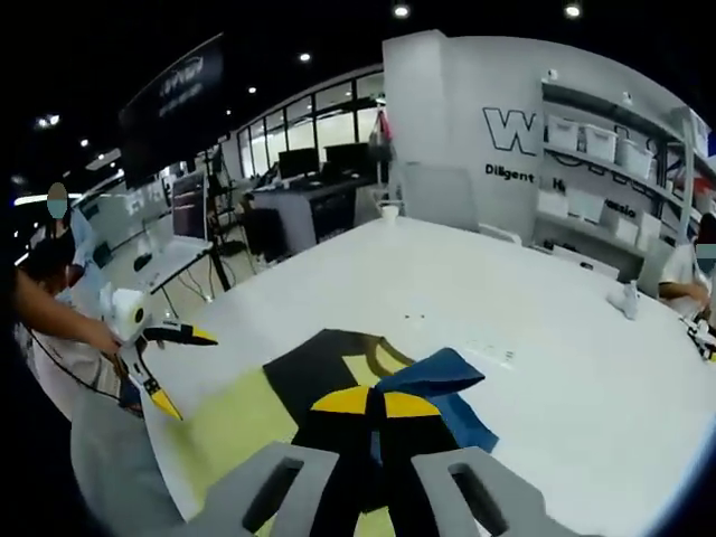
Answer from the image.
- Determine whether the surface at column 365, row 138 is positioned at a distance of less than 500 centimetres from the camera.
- Yes.
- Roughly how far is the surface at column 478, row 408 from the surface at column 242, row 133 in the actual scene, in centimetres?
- Looks like 715.9 centimetres.
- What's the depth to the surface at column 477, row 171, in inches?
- It's about 83.9 inches away.
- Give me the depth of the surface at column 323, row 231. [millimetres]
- Its depth is about 2322 millimetres.
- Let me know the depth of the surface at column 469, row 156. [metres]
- It's 2.102 metres away.
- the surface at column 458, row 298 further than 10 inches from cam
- Yes.
